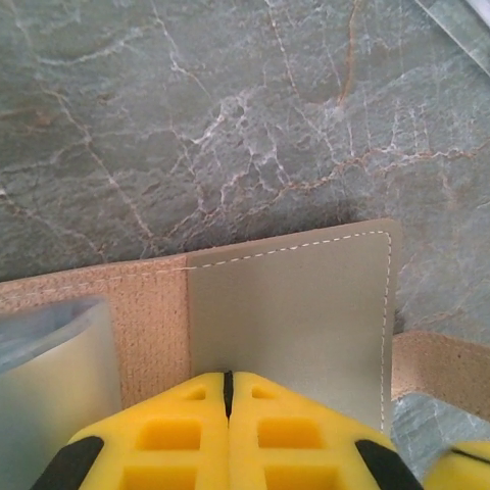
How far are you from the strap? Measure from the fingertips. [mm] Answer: roughly 64 mm
